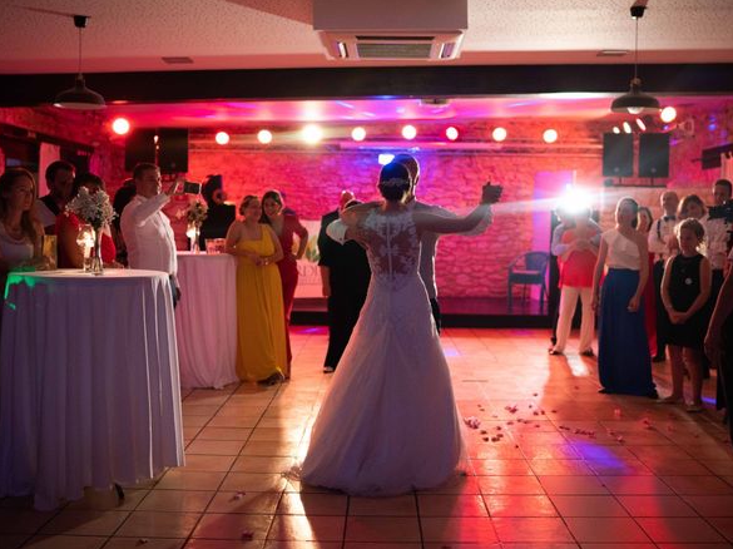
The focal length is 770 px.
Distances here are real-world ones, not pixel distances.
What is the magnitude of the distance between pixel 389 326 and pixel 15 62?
213 inches

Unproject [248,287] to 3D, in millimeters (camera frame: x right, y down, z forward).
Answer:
(-947, 106, 6188)

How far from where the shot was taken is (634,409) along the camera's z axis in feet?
18.0

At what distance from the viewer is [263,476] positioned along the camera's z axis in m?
3.93

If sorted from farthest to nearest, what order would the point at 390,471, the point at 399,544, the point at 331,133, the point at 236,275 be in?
the point at 331,133
the point at 236,275
the point at 390,471
the point at 399,544

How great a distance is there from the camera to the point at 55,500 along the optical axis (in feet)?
11.2

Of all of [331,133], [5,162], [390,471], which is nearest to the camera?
[390,471]

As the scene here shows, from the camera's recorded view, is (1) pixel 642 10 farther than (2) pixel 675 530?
Yes

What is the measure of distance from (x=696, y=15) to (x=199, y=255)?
409 centimetres

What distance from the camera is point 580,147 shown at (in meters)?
12.2

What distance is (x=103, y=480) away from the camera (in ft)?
11.2

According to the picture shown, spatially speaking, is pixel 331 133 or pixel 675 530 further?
pixel 331 133

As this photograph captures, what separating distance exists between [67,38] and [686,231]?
198 inches

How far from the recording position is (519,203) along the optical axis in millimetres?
12807

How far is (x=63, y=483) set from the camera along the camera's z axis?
11.1 ft

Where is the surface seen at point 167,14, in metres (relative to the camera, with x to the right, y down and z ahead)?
(-1.43, -1.86, 5.52)

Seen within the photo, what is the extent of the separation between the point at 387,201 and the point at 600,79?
4.16 metres

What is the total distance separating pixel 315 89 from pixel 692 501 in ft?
17.0

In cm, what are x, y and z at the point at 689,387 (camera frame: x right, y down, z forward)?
(265, 93, 625)

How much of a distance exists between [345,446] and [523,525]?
90 cm

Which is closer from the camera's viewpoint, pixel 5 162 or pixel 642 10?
pixel 642 10

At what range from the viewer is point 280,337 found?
6450 millimetres

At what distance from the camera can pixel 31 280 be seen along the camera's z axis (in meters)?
3.35
